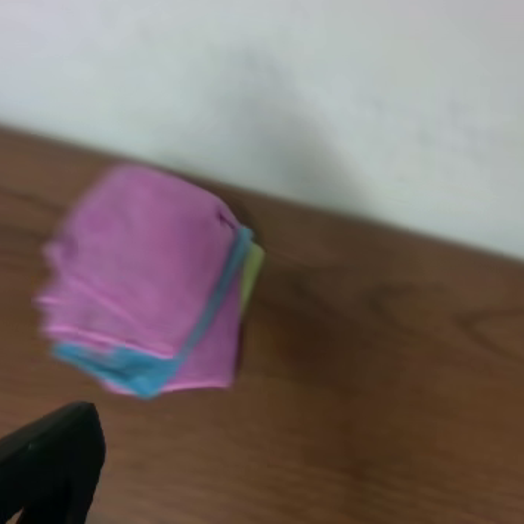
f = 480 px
Measured at the fingertips, my distance to the blue cloth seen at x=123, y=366 is 32.9 centimetres.
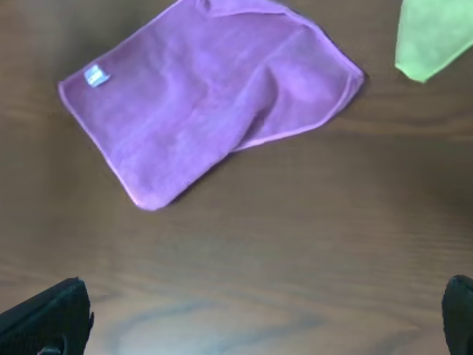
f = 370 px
Measured at the fingertips, my distance to the green cloth seen at x=461, y=1 is 42.6 centimetres.
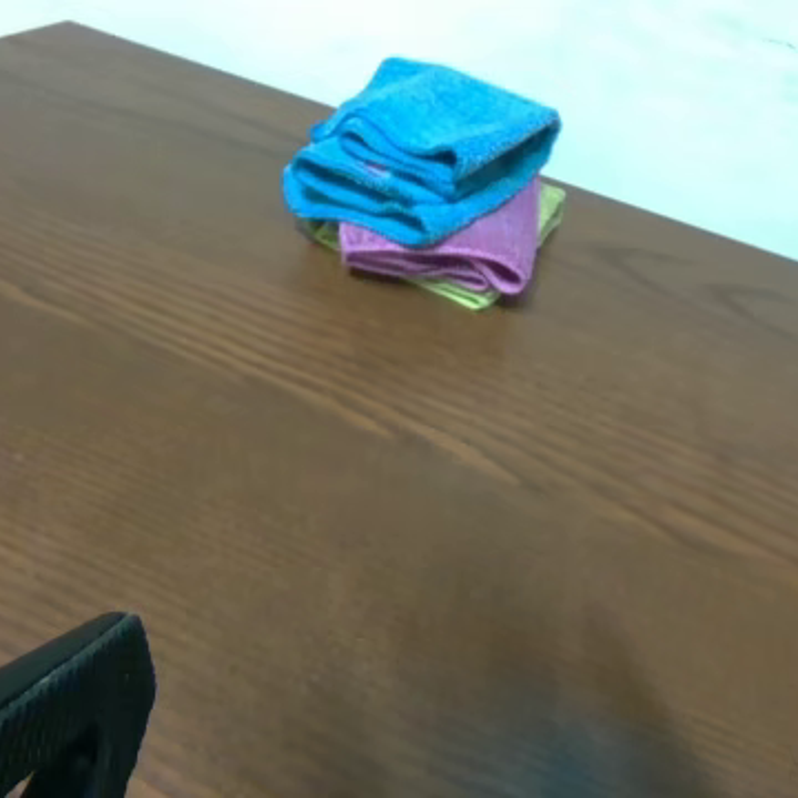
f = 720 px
Measured at the fingertips, my distance to the lime-green cloth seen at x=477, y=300 is 33.9 centimetres.
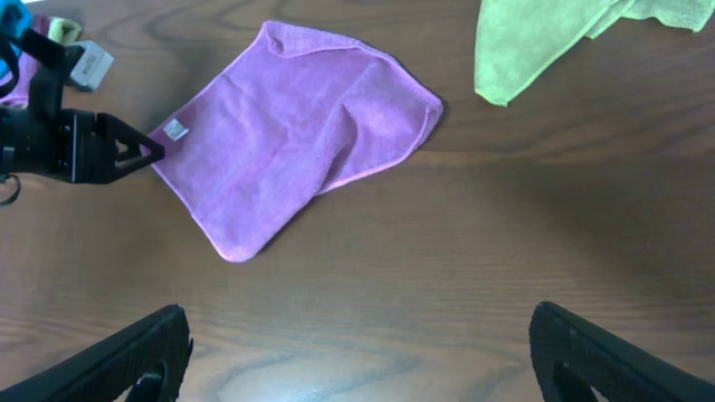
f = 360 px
Measured at the fingertips, my distance to the green cloth seen at x=530, y=29 is 39.4 centimetres.
